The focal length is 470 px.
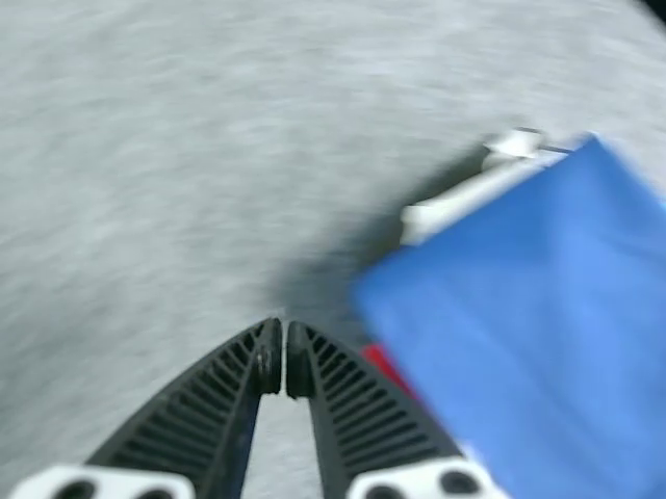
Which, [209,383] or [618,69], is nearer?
[209,383]

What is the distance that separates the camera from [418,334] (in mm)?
209

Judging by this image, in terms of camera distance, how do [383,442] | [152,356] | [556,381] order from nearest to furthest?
[383,442], [556,381], [152,356]

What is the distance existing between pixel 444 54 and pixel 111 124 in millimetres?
222

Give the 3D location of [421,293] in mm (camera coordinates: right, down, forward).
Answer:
(43, 22, 213)

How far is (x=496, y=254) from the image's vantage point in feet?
0.701

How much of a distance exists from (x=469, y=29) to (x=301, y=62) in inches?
4.47

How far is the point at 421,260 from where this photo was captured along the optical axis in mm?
219

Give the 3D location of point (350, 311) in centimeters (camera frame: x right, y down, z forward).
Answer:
(1.5, 4.2, 30.1)

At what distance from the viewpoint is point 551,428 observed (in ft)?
0.662

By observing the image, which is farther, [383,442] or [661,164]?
[661,164]

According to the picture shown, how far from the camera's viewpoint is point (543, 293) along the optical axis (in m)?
0.208

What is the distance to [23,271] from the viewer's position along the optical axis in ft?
0.990

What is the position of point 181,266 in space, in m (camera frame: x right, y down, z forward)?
(-0.092, 0.013, 0.302)

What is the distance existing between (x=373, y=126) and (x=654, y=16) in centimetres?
20.5

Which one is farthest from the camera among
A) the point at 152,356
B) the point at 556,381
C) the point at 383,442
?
the point at 152,356

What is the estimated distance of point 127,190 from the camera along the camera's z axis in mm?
305

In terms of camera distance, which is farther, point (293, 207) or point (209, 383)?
point (293, 207)

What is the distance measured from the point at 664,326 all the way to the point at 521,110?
0.164 meters

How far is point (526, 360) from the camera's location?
205 mm

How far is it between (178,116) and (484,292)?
22.0 cm

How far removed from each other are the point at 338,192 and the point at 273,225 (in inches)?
1.86

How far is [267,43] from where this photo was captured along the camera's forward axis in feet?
1.028
